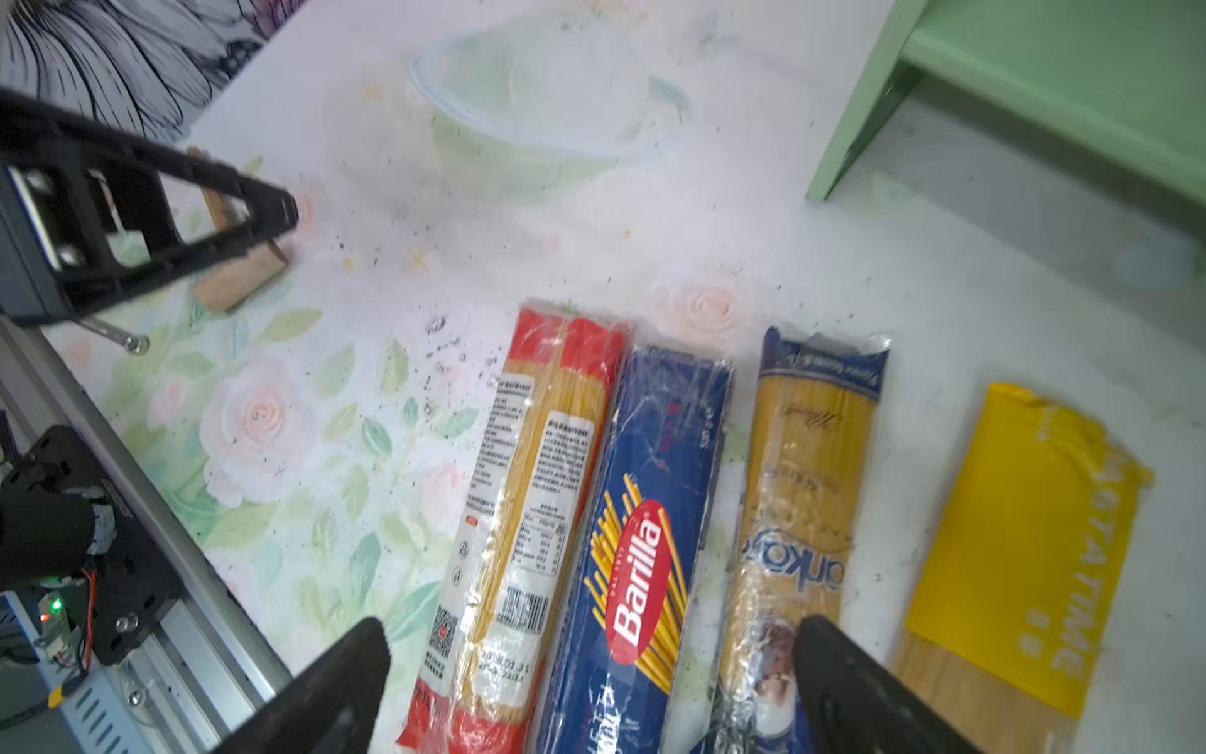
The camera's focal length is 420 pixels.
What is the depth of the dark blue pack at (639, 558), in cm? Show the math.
Physical span ~ 6.7 cm
Opposite edges: (581, 545), (693, 570)
Apparent span = sqrt((693 - 581)**2 + (570 - 545)**2) = 115 px
Distance from the camera = focal length * physical span / apparent span = 420 * 6.7 / 115 = 24.5 cm
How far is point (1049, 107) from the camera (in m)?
0.179
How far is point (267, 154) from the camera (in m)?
0.408
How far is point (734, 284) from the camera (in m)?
0.312
